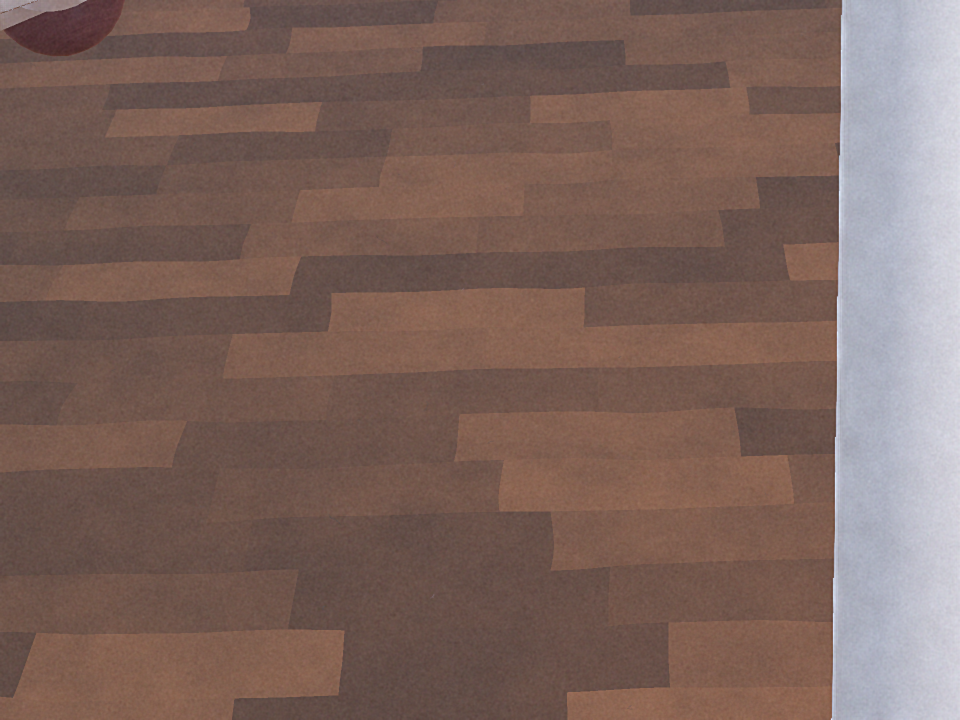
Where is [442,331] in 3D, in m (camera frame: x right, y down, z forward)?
(-0.026, -0.020, 1.428)

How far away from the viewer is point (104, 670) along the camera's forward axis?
1.144 metres

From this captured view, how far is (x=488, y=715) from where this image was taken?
3.591 feet

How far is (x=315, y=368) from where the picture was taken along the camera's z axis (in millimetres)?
1397

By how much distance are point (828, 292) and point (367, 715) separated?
0.516 m

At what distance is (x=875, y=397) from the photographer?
2.048 ft

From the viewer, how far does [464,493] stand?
1265 millimetres

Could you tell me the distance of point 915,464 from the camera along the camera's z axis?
24.61 inches

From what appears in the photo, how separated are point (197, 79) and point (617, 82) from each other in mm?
371

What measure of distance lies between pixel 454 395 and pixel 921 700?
0.713m

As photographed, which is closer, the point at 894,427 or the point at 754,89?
the point at 894,427

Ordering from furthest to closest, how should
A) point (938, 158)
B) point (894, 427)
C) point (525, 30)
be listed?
point (525, 30) > point (894, 427) > point (938, 158)

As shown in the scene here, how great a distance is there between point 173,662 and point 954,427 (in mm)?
636

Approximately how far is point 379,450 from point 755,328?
0.283m

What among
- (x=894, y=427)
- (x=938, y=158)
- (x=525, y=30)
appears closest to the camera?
(x=938, y=158)

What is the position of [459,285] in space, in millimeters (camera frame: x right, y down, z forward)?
(-15, -54, 1480)

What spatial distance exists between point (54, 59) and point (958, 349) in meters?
1.398

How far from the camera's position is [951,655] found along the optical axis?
0.657 metres

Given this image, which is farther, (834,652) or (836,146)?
(836,146)

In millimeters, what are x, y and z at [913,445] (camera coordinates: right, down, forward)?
(132, 26, 622)

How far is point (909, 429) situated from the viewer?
0.620 metres

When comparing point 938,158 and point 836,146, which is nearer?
point 938,158

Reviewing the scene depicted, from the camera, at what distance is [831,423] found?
1.306 m
